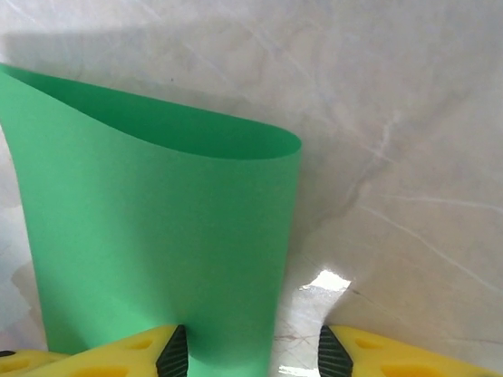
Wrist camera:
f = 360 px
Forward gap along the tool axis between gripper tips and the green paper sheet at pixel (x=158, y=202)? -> Approx. 0.013 metres
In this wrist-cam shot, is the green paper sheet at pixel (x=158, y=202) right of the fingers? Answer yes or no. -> No
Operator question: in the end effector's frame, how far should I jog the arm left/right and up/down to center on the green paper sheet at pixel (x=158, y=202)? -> 0.024 metres left, then 0.034 metres up
